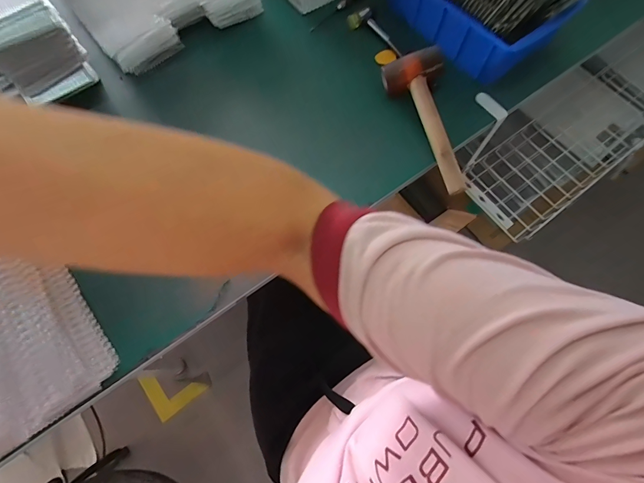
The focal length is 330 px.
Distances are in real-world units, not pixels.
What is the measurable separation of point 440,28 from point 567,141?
42.6cm

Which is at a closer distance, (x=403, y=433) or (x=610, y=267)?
(x=403, y=433)

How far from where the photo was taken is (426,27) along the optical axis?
61.7 centimetres

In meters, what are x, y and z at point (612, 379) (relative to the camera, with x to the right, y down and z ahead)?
(0.110, 0.052, 0.126)

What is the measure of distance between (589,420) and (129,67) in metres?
0.696

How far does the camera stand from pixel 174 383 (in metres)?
1.061

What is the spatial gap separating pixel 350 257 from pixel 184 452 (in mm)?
1149

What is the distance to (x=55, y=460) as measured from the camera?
981 millimetres

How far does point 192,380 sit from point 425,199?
3.163 ft

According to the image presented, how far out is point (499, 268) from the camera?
167 millimetres

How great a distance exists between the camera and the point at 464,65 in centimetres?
59.1

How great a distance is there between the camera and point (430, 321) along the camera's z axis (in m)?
0.154

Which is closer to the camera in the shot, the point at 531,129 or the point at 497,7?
the point at 497,7

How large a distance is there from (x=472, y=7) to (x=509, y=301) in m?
0.577

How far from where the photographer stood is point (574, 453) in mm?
131

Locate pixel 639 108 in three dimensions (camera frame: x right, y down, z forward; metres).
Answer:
(0.812, -0.341, 0.849)

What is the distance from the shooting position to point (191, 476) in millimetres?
1007

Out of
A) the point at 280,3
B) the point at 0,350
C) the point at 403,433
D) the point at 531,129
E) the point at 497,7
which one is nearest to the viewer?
the point at 403,433

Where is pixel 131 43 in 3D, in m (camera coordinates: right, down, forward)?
(-0.305, -0.317, 0.531)

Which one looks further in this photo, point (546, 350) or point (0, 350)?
point (0, 350)

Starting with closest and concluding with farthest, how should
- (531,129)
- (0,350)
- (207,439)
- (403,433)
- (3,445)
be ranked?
(403,433), (3,445), (0,350), (531,129), (207,439)

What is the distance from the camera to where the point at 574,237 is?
899 millimetres

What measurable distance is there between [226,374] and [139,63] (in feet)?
2.982
